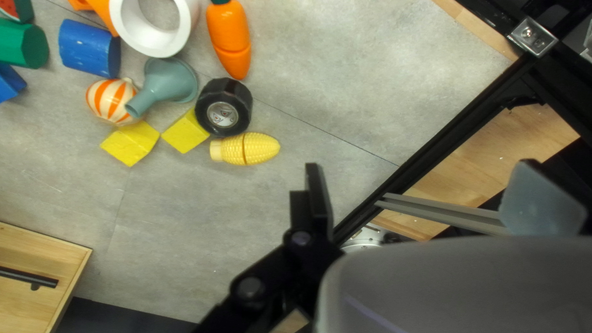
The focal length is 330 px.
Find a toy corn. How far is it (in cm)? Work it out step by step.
Position in the image: (245, 149)
Edges: (209, 152), (280, 145)
Apparent size = √((280 - 209)² + (152 - 145)²) = 71 px
Actual size ≈ 8.0 cm
Distance = focal length × actual size / apparent size = 330 × 8.0 / 71 = 37.2 cm
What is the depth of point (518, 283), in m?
0.070
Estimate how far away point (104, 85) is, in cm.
31.0
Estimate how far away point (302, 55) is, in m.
0.321
